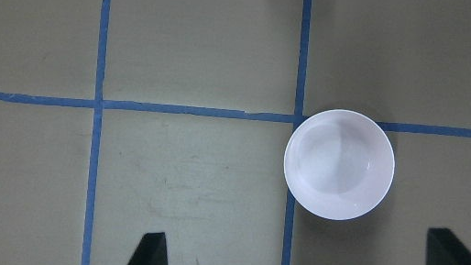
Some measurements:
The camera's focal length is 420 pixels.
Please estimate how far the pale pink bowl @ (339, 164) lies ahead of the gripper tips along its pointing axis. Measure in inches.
about 13.0 inches
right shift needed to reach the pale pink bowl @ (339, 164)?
yes
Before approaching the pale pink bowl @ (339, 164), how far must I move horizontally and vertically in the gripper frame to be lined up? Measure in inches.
right by 3.1 inches; down by 2.7 inches
